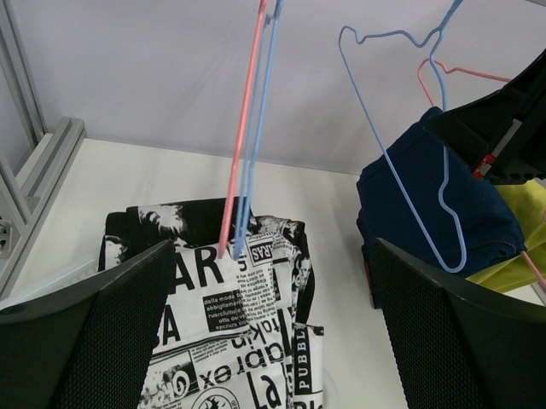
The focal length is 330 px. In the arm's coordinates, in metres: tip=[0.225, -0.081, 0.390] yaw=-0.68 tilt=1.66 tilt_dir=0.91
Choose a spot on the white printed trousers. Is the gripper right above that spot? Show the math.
White printed trousers: at (231, 341)
Where the gripper would land: (217, 400)
Gap right in the picture ≈ 0.009 m
Gap up in the picture ≈ 0.055 m
Picture right, in the arm's axes = (cos(yaw), sin(yaw)) = (cos(-0.68), sin(-0.68)) = (0.778, -0.629)
Picture up, in the arm's axes = (-sin(yaw), cos(yaw)) = (0.629, 0.778)
Move = gap right × picture right + gap up × picture up = 0.009 × (0.778, -0.629) + 0.055 × (0.629, 0.778) = (0.042, 0.037) m
Target = tip + move = (0.225, -0.081) + (0.042, 0.037) = (0.267, -0.044) m
Distance to move = √(0.042² + 0.037²) = 0.056 m
Lined up (within 0.02 m)? 0.056 ≥ 0.02, so no
